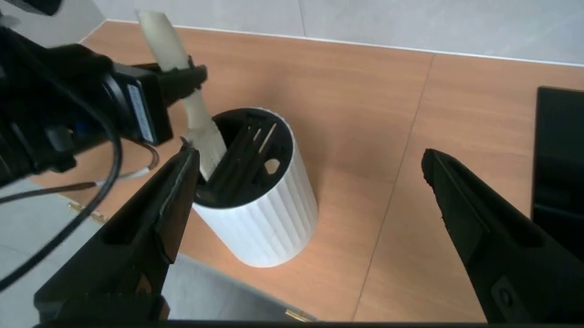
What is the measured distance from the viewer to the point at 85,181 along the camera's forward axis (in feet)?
2.169

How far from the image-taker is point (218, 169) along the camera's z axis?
1.079 ft

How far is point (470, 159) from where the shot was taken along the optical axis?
19.67 inches

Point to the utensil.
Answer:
(203, 128)

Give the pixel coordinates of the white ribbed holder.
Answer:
(265,227)

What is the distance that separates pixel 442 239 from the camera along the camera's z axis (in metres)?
0.439

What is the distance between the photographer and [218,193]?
309mm

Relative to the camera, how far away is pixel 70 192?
64.9cm
